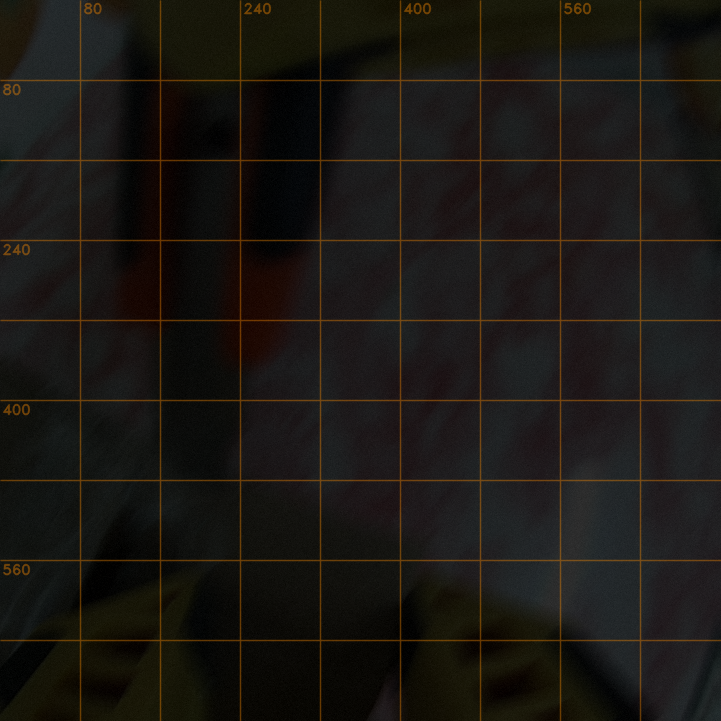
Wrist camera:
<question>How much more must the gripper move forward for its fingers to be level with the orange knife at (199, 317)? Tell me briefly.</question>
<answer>Roughly 1.0 cm ahead of the tips.</answer>
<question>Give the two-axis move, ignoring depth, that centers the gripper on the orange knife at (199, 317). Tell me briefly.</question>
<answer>Shift 1.1 cm to the left and 5.5 cm up.</answer>
